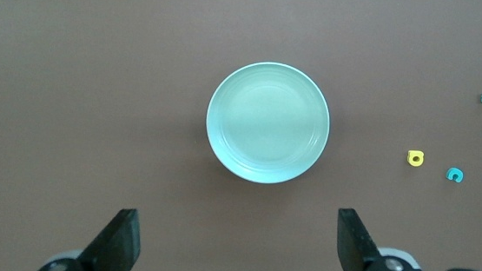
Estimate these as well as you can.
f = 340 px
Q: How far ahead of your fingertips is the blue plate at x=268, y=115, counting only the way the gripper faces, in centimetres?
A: about 39.7 centimetres
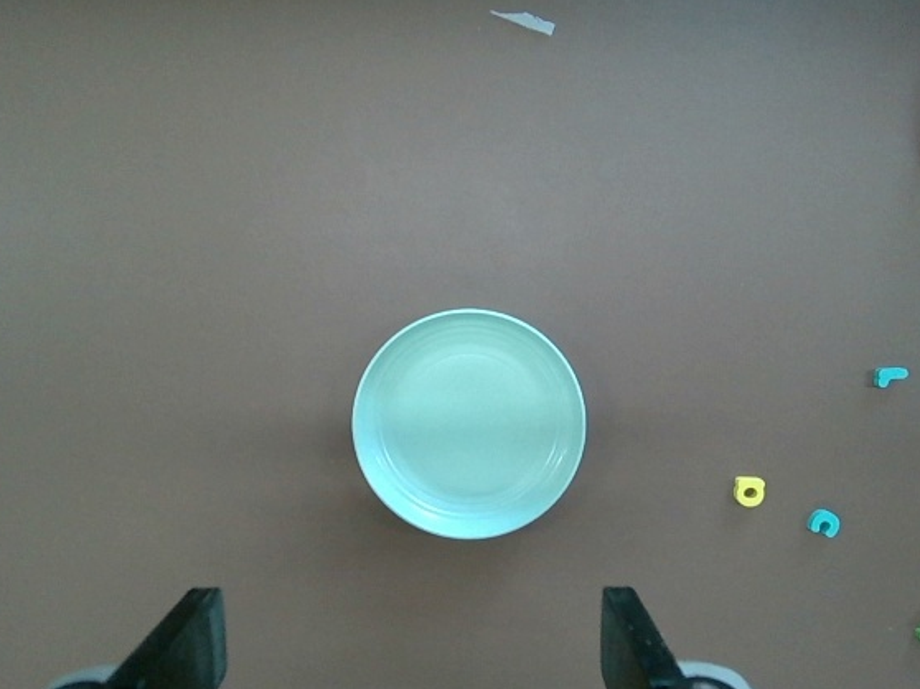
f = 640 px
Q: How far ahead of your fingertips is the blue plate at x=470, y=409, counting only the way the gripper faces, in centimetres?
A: about 39.7 centimetres
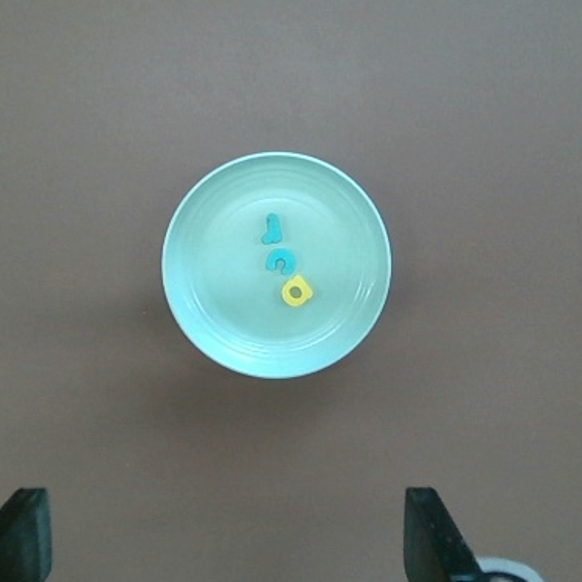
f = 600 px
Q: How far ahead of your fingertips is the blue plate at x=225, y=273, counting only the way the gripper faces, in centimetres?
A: about 38.1 centimetres
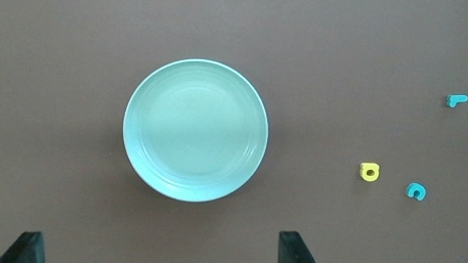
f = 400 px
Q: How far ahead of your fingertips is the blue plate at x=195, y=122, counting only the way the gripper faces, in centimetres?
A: about 39.8 centimetres
